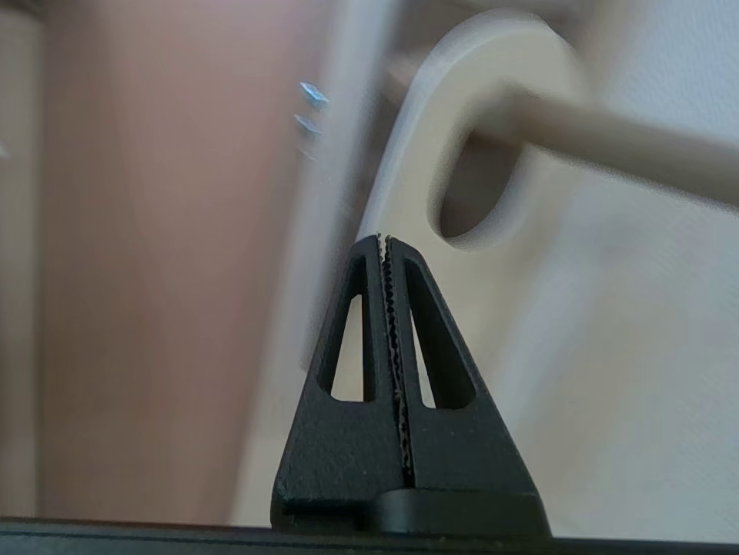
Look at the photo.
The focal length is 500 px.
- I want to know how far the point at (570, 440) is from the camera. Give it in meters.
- I'd estimate 0.207 meters.
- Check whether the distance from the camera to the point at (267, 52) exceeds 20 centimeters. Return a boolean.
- true
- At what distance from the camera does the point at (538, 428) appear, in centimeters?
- Somewhere near 21.3 centimeters.
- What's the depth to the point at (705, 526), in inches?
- Looks like 7.5 inches.
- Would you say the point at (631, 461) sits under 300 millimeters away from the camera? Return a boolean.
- true
